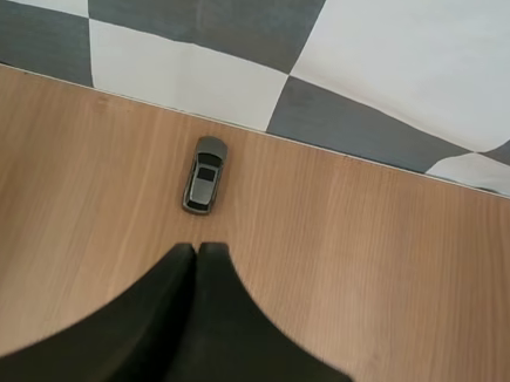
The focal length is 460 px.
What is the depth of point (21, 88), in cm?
39.0
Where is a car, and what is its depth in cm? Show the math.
Position in the image: (210, 154)
Opposite edges: (194, 213), (215, 137)
Apparent size = sqrt((215 - 194)^2 + (213 - 137)^2) = 79 px
Real size: about 6.7 cm
Depth = focal length * real size / apparent size = 460 * 6.7 / 79 = 39.0 cm
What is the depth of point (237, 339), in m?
0.07
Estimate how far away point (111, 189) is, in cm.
37.8
